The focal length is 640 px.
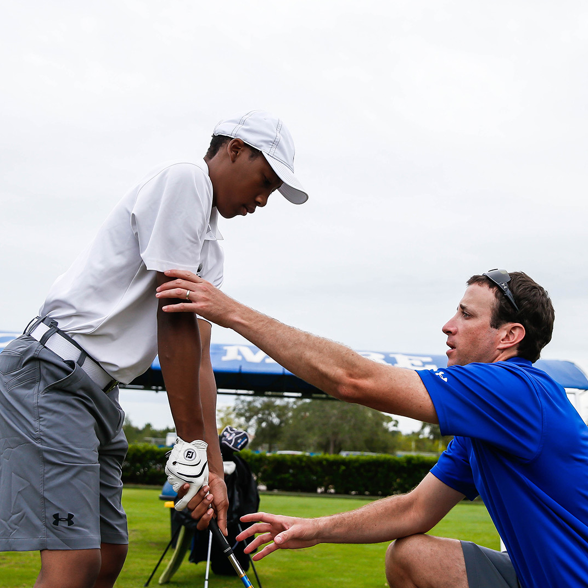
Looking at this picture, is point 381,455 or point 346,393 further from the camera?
point 381,455

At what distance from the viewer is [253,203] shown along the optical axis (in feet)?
8.13

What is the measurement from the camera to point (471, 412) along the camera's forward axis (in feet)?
6.77

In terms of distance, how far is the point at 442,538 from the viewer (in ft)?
9.07

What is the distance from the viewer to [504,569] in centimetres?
253

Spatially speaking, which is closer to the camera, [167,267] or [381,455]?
[167,267]

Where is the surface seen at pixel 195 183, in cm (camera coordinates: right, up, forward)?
(-34, 38, 221)

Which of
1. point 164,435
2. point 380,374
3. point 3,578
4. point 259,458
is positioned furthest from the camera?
point 164,435

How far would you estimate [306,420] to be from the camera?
56.2m

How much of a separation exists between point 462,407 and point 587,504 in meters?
0.52

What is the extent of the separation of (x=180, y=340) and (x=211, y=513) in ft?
2.52

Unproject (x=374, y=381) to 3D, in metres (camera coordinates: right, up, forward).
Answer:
(0.26, -0.28, 2.07)

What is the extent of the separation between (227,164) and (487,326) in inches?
47.2

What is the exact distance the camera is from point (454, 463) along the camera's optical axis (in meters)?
2.71

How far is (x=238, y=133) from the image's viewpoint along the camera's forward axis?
2.41 metres

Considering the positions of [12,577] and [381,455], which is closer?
[12,577]

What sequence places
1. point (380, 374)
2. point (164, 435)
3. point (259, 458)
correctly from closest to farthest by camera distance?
point (380, 374) < point (259, 458) < point (164, 435)

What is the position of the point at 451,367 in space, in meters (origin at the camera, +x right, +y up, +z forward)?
(0.54, -0.25, 2.17)

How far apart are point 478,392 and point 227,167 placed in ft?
4.03

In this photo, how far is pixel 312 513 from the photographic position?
13327 millimetres

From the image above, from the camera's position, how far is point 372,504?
2.77 m

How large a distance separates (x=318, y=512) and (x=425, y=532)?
36.8 ft

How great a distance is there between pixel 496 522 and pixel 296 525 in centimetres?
75
